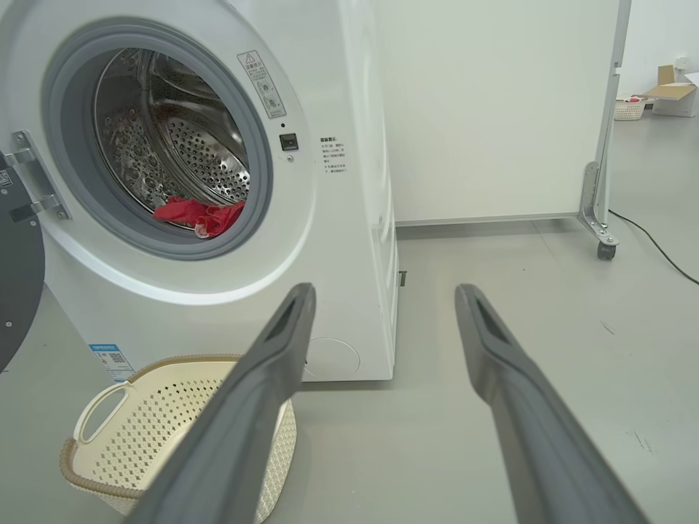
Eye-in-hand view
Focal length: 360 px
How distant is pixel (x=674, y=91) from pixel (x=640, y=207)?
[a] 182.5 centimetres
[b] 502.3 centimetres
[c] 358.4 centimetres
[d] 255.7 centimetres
[a]
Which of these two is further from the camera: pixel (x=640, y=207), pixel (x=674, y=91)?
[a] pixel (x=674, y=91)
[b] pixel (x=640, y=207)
[a]
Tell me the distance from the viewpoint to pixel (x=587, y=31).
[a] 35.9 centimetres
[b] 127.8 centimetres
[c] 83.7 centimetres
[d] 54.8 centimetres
[c]
